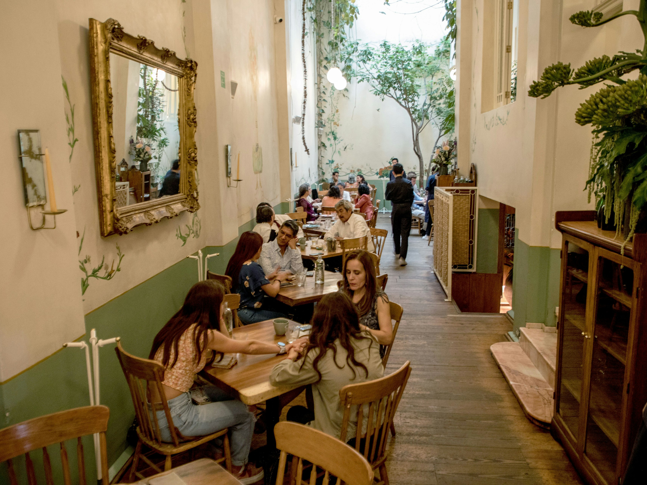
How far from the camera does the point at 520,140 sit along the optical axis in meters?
5.32

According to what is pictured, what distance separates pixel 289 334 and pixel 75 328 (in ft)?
4.21

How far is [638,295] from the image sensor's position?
2299 mm

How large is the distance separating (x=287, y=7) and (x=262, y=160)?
330 centimetres

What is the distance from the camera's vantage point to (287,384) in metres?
2.52

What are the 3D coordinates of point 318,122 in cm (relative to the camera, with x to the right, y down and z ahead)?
(-14, -355, 1518)

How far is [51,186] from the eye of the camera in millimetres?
2041

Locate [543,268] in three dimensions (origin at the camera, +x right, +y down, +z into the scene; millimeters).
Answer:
(2077, 248, 4907)

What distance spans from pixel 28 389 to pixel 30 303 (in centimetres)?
35

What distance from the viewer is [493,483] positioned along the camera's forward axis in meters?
3.04

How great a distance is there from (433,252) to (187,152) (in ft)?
18.8

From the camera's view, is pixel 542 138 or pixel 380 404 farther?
pixel 542 138

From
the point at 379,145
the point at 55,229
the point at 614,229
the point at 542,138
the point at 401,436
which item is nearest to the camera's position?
the point at 55,229

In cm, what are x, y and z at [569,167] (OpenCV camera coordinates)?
(219, -67, 464)

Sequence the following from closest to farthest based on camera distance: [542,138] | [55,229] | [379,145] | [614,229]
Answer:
[55,229], [614,229], [542,138], [379,145]

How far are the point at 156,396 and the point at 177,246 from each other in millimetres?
1693

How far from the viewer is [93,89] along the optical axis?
8.96 ft

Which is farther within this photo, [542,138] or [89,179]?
[542,138]

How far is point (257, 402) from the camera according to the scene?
97.4 inches

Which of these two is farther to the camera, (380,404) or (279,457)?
(279,457)

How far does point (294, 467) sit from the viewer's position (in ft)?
6.16

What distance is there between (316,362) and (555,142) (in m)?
3.34

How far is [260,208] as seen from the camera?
5887mm
